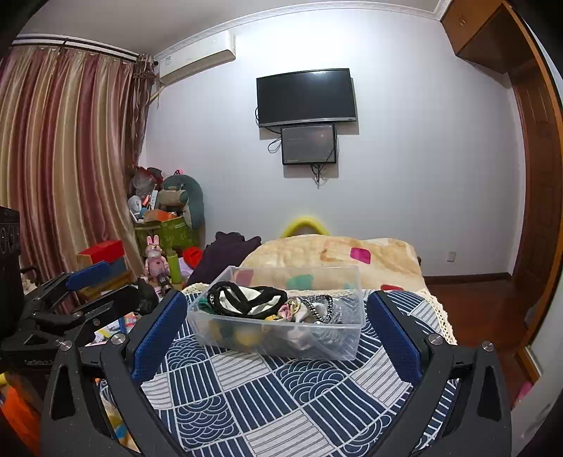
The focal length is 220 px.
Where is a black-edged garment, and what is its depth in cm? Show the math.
Pixel: (244, 302)
Edges: (206, 296), (282, 305)
Span in the image = sqrt((282 - 206)^2 + (305 - 296)^2) = 77 px
True span ≈ 11.0 cm
Depth = focal length * true span / span in the image = 220 * 11.0 / 77 = 31.4 cm
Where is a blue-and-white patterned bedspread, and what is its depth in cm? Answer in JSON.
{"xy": [282, 397], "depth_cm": 21.1}
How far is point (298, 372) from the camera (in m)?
0.25
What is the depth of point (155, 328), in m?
0.07
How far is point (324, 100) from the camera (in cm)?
134.2
